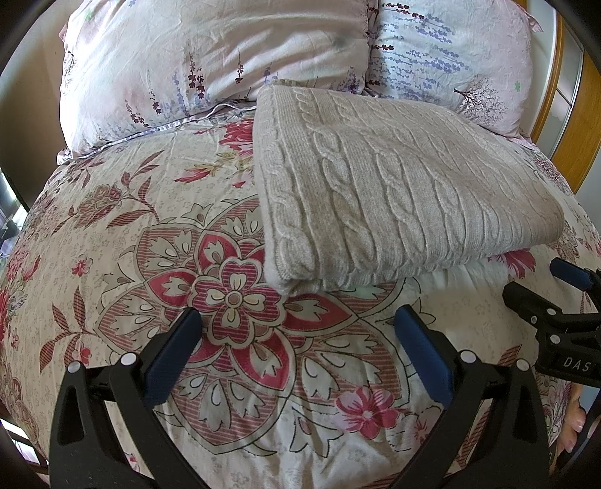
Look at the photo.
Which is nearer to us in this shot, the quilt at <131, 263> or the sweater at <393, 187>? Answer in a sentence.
For the quilt at <131, 263> versus the sweater at <393, 187>, closer to the camera is the sweater.

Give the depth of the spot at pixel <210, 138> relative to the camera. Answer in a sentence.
From the viewpoint of this photo, the spot at pixel <210, 138> is 227 millimeters away.

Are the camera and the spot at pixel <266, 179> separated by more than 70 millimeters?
yes

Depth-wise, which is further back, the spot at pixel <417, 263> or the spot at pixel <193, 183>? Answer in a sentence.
Looking at the spot at pixel <417, 263> and the spot at pixel <193, 183>, the one further back is the spot at pixel <193, 183>.

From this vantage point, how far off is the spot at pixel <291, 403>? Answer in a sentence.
The spot at pixel <291, 403> lies at roughly 83 millimeters from the camera.

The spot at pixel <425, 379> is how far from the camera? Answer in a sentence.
The range from the camera to the spot at pixel <425, 379> is 68 millimeters.

